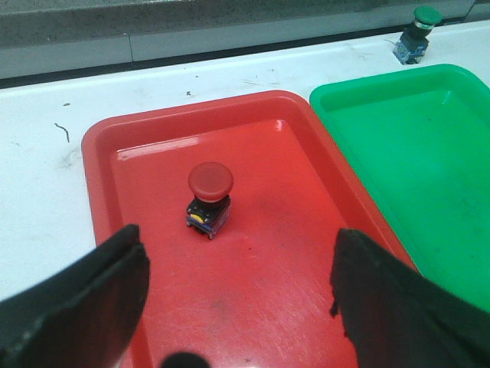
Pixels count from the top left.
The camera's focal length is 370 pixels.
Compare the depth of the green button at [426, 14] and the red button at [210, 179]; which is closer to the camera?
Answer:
The red button.
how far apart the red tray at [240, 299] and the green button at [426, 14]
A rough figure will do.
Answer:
18 inches.
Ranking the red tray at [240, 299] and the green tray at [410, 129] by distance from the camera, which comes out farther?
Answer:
The green tray.
